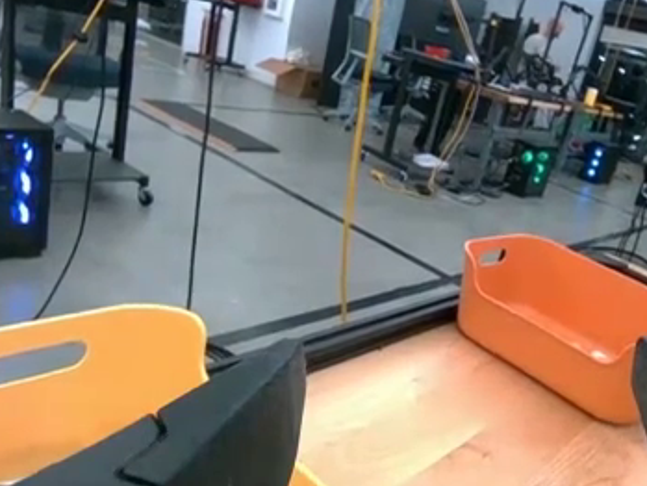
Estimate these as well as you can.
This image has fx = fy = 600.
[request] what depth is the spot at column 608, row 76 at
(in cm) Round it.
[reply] 373 cm
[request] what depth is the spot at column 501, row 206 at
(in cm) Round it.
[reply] 368 cm
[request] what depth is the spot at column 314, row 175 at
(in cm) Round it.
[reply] 347 cm
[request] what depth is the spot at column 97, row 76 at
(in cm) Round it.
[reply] 246 cm
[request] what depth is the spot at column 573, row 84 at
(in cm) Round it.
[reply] 383 cm
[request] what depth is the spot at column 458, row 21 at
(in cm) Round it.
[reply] 366 cm
